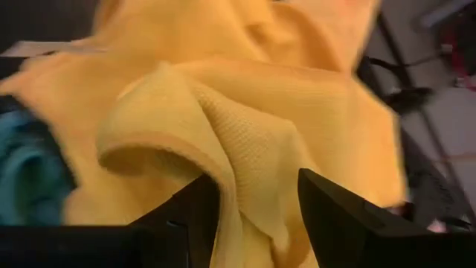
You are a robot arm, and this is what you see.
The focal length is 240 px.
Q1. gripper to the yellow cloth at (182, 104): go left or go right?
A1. Left

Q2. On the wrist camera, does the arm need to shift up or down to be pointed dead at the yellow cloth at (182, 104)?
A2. Up

